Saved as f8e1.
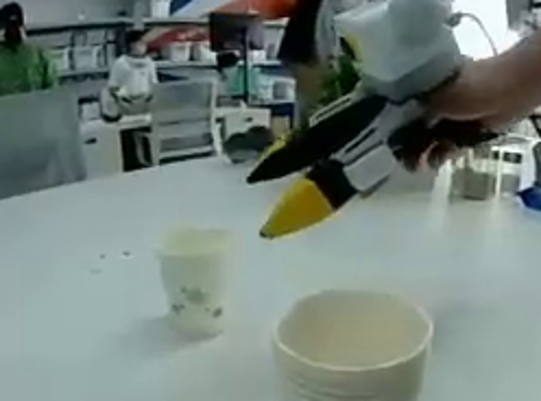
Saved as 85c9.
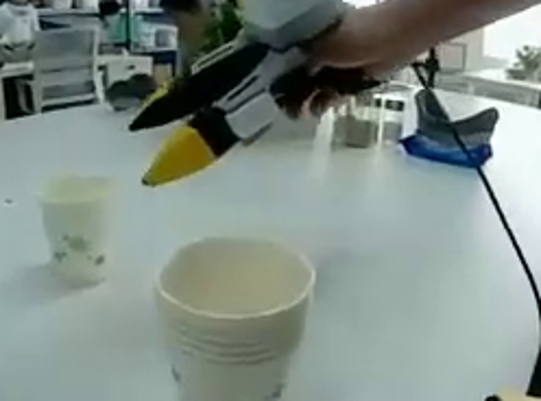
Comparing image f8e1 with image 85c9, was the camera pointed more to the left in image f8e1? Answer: yes
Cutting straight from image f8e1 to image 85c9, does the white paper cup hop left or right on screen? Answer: left
